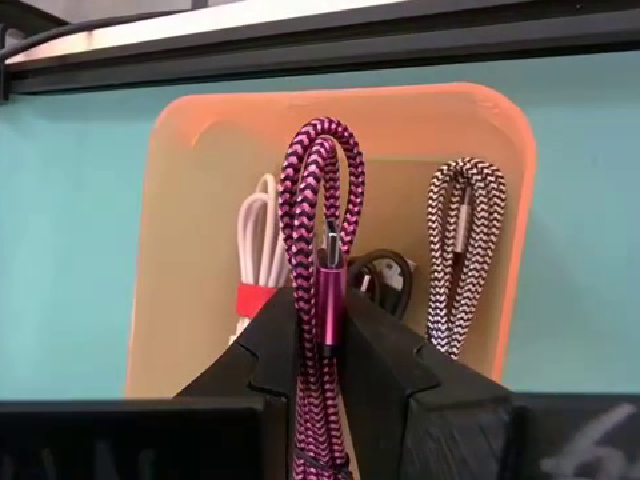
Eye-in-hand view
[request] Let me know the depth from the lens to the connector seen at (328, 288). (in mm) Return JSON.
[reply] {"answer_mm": 92}
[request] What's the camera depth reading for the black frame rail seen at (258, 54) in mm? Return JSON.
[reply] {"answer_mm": 195}
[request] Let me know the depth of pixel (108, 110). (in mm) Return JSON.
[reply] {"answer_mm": 254}
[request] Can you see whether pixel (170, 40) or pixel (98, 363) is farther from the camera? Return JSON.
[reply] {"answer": "pixel (98, 363)"}
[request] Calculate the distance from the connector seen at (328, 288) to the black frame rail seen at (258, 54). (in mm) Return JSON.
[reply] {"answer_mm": 144}
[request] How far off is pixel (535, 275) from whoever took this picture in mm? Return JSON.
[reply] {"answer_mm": 148}
